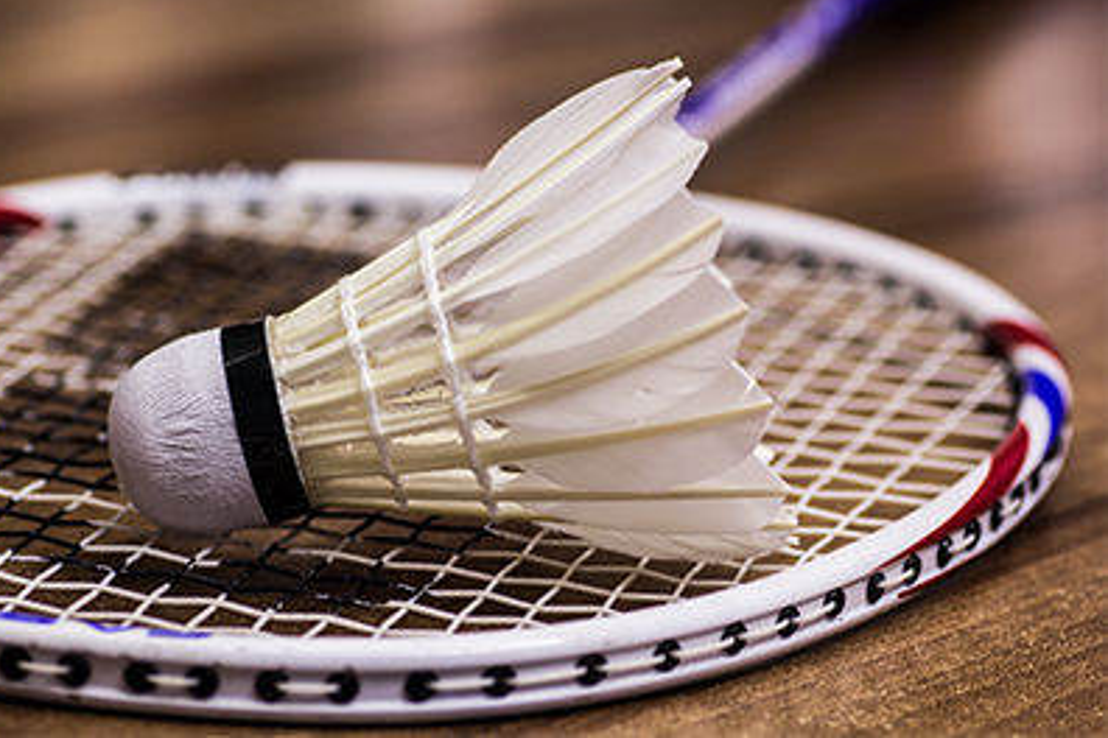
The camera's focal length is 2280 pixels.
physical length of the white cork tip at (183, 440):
1 inch.
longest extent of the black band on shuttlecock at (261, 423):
1 inch.
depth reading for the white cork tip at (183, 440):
12 inches.
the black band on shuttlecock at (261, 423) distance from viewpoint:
12 inches.
